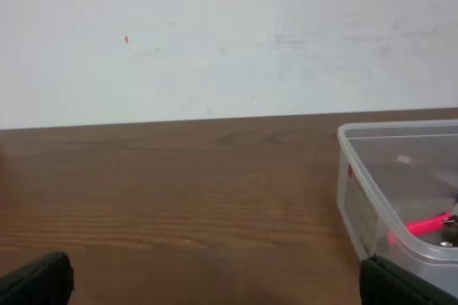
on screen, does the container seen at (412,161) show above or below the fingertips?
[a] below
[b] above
[b] above

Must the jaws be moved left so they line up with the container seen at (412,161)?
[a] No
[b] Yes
[a] No

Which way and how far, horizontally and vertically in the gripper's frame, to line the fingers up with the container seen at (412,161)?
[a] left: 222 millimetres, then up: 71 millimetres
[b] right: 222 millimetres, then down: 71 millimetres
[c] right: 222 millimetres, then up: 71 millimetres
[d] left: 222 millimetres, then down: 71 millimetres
[b] right: 222 millimetres, then down: 71 millimetres

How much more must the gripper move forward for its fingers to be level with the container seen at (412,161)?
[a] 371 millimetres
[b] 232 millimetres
[b] 232 millimetres

